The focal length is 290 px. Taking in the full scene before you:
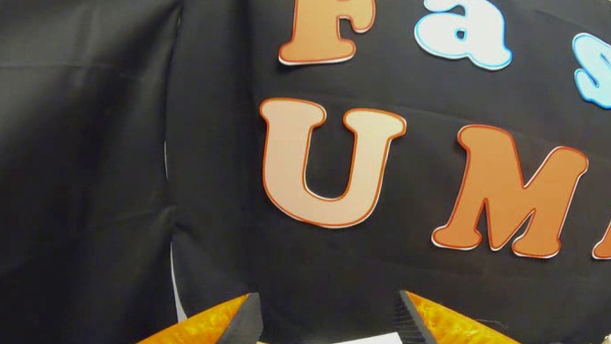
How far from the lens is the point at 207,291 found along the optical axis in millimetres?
760

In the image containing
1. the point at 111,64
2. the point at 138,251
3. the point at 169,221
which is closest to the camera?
the point at 111,64

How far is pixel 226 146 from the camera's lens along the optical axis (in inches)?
27.05

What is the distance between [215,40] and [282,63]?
219 millimetres

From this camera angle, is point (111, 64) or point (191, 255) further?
point (191, 255)

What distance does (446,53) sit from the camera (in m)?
0.519

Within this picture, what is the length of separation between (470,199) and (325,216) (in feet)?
1.031

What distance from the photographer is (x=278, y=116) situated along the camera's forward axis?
62.2cm

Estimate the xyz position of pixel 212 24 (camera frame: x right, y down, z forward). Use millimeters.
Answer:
(-257, -445, 653)

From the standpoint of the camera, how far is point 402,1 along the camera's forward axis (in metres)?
0.532

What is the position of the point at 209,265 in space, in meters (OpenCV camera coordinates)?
(-0.277, 0.300, 0.753)

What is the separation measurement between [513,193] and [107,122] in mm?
904

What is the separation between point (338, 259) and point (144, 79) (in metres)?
0.680

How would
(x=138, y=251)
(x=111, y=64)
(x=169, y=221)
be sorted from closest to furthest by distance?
(x=111, y=64)
(x=138, y=251)
(x=169, y=221)

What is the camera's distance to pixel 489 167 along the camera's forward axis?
0.511 metres

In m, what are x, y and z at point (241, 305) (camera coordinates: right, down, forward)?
(-0.034, 0.077, 0.132)

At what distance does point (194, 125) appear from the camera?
685 mm

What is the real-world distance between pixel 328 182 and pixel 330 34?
0.376 meters

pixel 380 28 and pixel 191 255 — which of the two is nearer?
pixel 380 28

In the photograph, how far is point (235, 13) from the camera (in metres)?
0.649

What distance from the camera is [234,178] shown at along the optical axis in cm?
69.5

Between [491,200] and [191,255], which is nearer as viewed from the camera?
[491,200]

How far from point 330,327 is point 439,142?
1.903ft
